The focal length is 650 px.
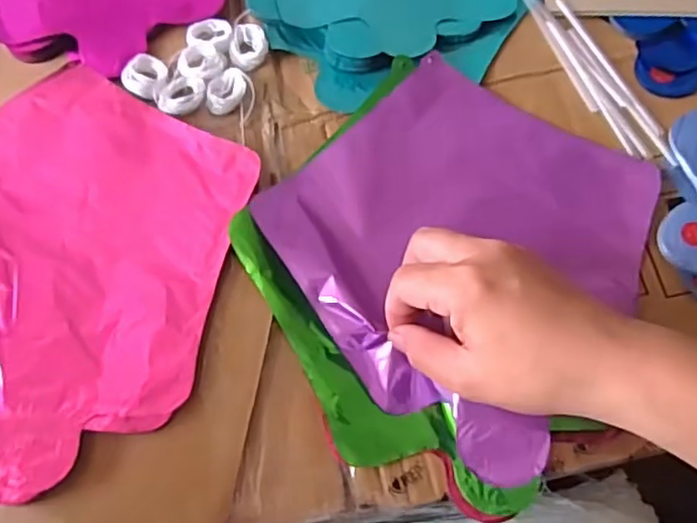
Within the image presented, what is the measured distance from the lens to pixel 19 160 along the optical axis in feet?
1.361

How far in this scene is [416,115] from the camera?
16.21 inches

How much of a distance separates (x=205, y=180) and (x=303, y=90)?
0.302 ft

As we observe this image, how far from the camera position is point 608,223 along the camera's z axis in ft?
1.294

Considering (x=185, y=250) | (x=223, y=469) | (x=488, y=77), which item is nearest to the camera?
(x=223, y=469)

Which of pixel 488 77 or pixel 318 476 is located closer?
pixel 318 476

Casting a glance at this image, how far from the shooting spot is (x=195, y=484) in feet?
1.132

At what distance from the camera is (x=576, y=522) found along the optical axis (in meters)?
0.495

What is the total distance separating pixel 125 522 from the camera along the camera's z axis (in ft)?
1.114

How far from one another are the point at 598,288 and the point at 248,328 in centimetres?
20.6

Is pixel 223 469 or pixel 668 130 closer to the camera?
pixel 223 469

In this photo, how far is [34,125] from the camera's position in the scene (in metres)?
0.421

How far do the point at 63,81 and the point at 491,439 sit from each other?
35.7 cm

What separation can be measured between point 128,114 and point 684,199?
356 mm

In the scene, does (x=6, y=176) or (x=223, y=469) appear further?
(x=6, y=176)

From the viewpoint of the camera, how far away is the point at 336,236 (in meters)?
0.378

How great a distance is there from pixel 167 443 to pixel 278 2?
0.304 m

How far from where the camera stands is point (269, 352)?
370 millimetres

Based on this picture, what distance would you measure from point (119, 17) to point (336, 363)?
29.7 cm

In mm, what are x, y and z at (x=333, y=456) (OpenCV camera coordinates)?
(-8, 106, 352)

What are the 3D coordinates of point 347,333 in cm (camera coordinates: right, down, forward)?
(-0.1, 3.9, 35.4)

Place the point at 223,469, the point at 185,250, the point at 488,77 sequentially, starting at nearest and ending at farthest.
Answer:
the point at 223,469
the point at 185,250
the point at 488,77

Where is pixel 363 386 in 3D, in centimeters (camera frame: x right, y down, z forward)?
(0.8, 6.9, 35.8)
